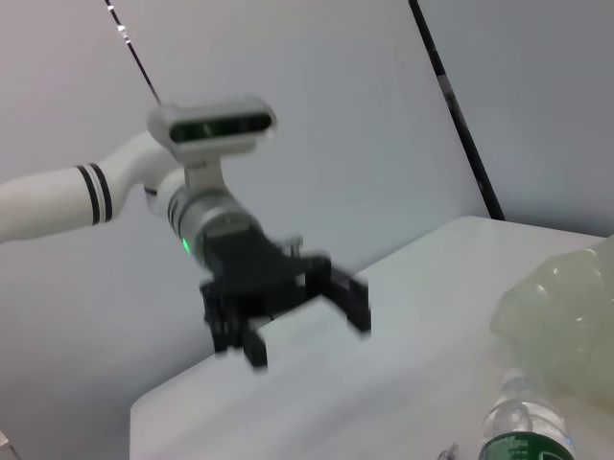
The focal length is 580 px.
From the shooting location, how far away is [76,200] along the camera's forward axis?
480mm

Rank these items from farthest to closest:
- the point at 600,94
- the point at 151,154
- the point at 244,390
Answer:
the point at 244,390 → the point at 600,94 → the point at 151,154

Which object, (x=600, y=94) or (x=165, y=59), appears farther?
(x=165, y=59)

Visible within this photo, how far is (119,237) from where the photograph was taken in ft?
2.664

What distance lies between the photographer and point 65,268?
796mm

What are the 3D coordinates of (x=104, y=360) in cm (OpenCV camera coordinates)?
(-29.7, 18.4, 83.2)

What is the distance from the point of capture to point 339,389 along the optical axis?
0.616 metres

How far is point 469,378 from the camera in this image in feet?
1.757

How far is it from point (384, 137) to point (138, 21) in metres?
0.383

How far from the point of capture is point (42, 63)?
74.8 centimetres

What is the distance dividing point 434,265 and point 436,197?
0.167 m

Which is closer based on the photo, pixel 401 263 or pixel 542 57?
pixel 542 57

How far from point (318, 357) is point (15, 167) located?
0.462 metres

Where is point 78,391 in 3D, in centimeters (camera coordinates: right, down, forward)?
(-33.1, 22.6, 82.7)

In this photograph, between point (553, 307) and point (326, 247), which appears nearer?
point (553, 307)

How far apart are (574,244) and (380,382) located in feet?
0.956

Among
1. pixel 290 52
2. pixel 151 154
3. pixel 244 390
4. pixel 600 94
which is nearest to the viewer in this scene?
pixel 151 154

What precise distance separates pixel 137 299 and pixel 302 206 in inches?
10.83

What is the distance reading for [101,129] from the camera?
2.570ft

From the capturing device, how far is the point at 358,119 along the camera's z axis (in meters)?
0.876

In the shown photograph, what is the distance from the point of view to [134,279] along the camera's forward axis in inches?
32.60

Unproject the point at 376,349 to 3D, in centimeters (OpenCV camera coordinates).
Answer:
(7.2, 13.4, 66.1)

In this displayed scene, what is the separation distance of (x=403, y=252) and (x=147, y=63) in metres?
0.464
